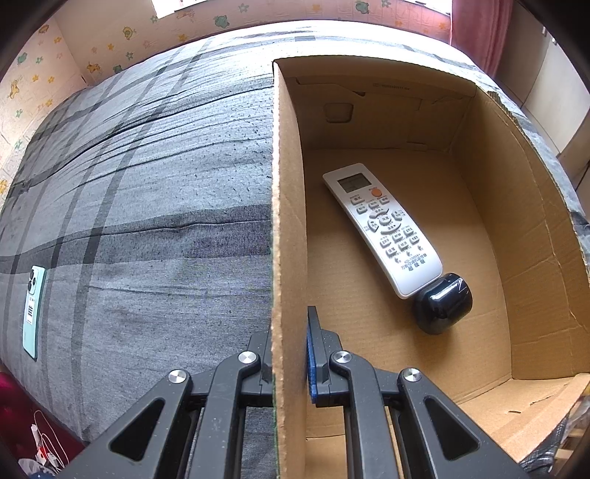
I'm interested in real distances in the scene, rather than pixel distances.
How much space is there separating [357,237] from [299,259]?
11.2cm

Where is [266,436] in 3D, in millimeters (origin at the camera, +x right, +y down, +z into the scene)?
(-19, 141, 135)

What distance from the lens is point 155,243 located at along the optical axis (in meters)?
0.21

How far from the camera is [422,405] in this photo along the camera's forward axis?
5.0cm

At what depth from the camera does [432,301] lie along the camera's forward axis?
0.438ft

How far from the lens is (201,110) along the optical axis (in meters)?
0.31

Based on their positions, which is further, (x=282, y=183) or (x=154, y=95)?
(x=154, y=95)

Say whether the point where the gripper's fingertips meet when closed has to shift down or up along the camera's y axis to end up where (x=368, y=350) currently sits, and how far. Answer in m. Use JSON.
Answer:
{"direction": "down", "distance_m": 0.039}

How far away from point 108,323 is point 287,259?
0.747ft

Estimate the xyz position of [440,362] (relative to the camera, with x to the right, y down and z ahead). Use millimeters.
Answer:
(124, 89, 144)

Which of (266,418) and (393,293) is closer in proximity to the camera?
(266,418)

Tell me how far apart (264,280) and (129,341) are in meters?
0.15

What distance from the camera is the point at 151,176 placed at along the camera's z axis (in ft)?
0.83

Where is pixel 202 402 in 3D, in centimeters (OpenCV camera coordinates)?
(-3.1, 5.2, 6.3)

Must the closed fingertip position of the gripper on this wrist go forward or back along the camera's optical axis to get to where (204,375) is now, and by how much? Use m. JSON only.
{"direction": "back", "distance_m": 0.058}

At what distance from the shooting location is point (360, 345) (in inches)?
6.27

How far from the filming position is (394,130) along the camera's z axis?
0.21 m

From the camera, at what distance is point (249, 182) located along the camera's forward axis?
0.748ft

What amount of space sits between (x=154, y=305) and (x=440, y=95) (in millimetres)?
356

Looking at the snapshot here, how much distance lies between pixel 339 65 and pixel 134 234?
0.28 metres

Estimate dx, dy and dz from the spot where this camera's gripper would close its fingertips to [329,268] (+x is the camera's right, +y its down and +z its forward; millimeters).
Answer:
(31, -24, 54)

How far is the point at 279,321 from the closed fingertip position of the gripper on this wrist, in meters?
0.07

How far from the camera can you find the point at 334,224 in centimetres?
19.9

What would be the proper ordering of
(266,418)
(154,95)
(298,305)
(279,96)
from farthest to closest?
(154,95)
(266,418)
(279,96)
(298,305)

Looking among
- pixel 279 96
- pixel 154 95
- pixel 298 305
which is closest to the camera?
pixel 298 305

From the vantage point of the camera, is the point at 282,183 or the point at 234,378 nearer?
the point at 234,378

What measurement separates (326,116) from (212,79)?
0.35 metres
